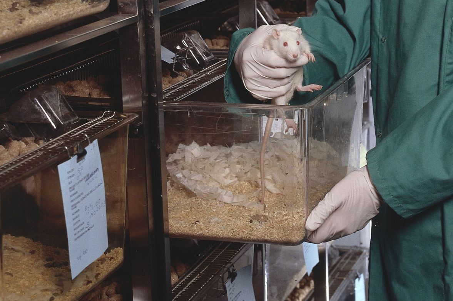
Q: Tell me how far into the scene the white latex glove near 345,208 sits, measured from the camera. (in feet) No need to be exact. Format: JSON
A: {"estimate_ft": 5}
Q: Would you say the clear plastic cage near 236,163 lies more than 3 ft from where the camera is? Format: JSON
A: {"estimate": true}
Q: How far does pixel 210,179 lie from the point of view of this shot in feet? No need to be exact. Format: JSON
A: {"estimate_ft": 5}
Q: Find the distance between pixel 341,263 and the clear plastic cage near 236,163. (in feet) No need to be exact. Format: JSON
A: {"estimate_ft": 4}
Q: the camera and pixel 180,264 more than 10 ft apart? Format: JSON
A: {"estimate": false}
Q: Give the depth of pixel 94,171 relative to the camera. (in feet) No need to be exact. Format: JSON
A: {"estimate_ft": 5}
